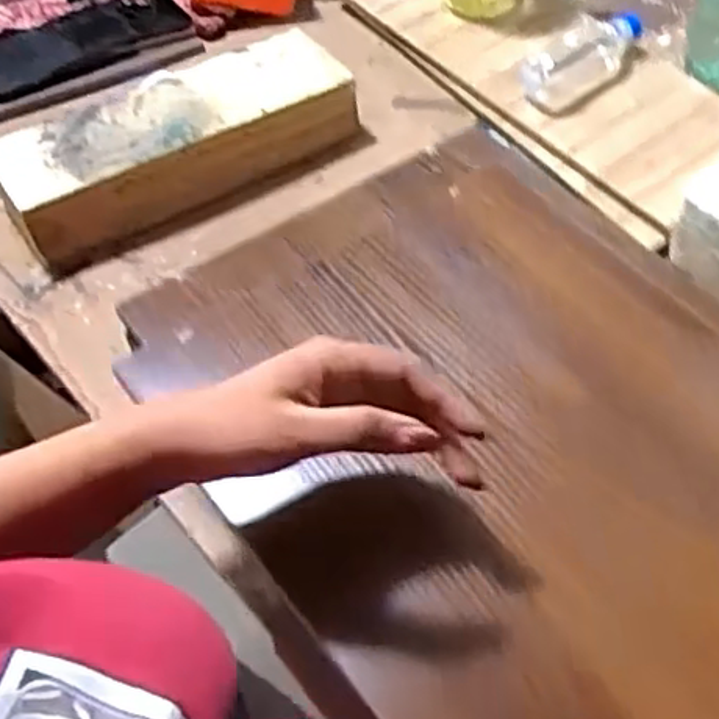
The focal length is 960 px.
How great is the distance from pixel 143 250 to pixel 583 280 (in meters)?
0.472

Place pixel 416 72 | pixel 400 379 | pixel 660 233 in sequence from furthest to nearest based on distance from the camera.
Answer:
pixel 416 72 → pixel 660 233 → pixel 400 379

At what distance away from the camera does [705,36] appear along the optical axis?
3.341 feet

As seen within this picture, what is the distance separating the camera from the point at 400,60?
3.667 feet

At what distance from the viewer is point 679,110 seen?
0.947 meters

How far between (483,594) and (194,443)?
0.568 feet

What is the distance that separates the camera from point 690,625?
0.487 metres

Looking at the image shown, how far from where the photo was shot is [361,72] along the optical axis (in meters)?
1.095

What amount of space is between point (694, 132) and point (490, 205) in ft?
1.113

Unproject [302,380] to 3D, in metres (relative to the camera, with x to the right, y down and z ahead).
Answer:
(-0.026, 0.010, 0.456)

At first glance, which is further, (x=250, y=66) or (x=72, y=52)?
(x=72, y=52)

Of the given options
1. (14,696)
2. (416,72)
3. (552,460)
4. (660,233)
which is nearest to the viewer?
(14,696)

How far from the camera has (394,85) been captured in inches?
43.02

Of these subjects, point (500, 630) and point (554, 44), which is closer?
point (500, 630)

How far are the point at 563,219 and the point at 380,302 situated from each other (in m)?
0.163

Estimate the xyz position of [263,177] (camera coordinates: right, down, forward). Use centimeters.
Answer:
(-9.9, -19.0, 101.4)

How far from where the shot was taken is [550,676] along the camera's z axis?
0.475 metres

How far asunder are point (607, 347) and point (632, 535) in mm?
139

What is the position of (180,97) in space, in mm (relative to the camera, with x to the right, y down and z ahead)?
(-174, -258, 962)

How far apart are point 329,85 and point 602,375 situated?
0.500 metres

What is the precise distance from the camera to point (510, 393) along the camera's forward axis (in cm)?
59.5

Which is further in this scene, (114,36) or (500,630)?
(114,36)

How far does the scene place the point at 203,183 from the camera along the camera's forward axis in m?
0.974
